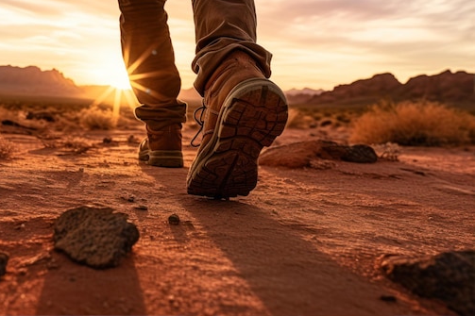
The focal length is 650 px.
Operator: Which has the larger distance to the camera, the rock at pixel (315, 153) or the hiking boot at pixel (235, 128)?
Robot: The rock.
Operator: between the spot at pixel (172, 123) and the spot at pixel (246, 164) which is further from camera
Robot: The spot at pixel (172, 123).
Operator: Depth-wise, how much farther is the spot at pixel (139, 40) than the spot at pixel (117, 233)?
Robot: 0.48 m.
